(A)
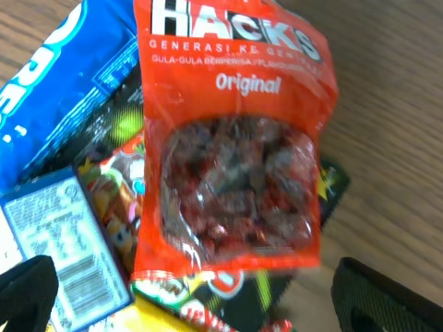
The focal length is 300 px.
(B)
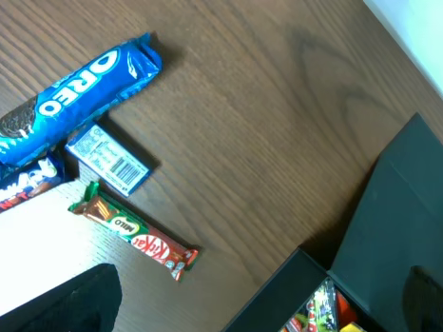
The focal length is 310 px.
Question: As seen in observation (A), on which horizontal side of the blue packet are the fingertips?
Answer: right

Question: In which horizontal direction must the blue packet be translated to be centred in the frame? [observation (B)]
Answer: right

